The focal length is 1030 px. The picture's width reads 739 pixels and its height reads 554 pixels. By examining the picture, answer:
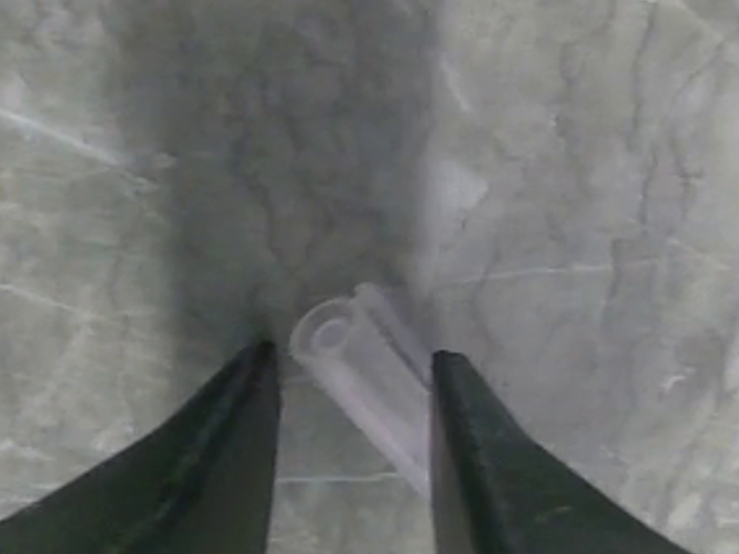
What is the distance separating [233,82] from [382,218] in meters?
0.029

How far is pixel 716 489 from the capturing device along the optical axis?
191mm

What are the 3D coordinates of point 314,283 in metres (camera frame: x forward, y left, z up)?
(0.145, 0.008, -0.001)

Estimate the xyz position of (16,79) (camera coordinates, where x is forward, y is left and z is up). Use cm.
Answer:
(11.9, 4.1, 2.3)

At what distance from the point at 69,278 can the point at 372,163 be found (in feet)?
0.142

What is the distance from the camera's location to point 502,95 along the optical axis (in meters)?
0.132

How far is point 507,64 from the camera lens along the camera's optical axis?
0.129 meters

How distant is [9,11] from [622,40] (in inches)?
2.94

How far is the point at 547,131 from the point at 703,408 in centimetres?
6.7

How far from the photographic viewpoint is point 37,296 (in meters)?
0.138

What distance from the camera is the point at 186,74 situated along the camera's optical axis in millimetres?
123

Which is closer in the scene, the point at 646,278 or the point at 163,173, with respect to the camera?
the point at 163,173

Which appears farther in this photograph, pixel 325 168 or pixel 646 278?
pixel 646 278

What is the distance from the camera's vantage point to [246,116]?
0.127m

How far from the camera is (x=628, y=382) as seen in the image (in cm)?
16.9

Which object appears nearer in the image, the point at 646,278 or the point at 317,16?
the point at 317,16

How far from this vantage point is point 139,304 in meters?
0.142
